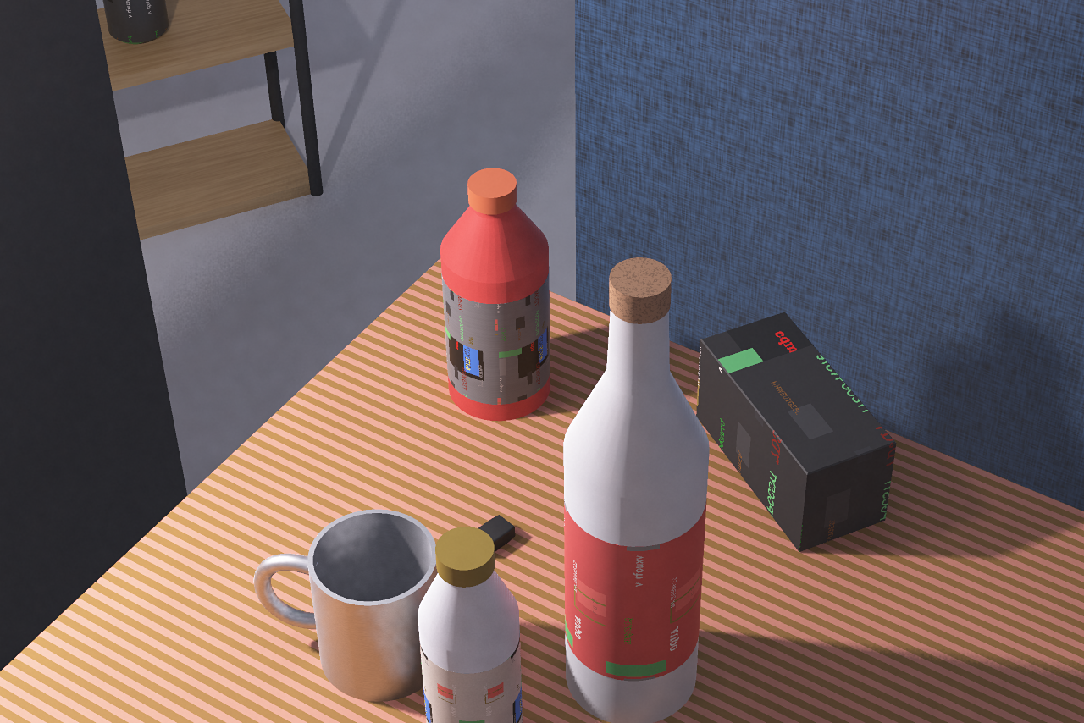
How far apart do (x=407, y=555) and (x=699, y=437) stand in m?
0.22

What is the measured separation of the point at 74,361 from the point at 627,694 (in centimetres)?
73.3

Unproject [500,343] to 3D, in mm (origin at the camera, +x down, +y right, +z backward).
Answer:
(-12, -26, -1318)

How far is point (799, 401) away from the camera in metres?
1.27

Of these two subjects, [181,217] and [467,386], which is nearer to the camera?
[467,386]

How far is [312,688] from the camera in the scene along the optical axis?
47.34 inches

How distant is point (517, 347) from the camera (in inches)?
52.13

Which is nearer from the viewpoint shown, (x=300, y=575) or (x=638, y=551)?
(x=638, y=551)

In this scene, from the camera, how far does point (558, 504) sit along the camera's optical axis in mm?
1308

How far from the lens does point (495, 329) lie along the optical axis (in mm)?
1310

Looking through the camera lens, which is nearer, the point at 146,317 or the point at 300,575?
the point at 300,575

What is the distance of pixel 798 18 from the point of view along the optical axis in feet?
4.71

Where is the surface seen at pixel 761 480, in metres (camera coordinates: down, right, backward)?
(0.074, 0.137, -1.295)

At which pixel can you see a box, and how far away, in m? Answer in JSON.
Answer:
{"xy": [794, 431], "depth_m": 1.255}

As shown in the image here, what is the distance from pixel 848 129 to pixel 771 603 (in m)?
0.39

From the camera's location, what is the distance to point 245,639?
4.036ft

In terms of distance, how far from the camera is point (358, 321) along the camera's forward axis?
2.50 meters

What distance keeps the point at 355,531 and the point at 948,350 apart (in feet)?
1.79
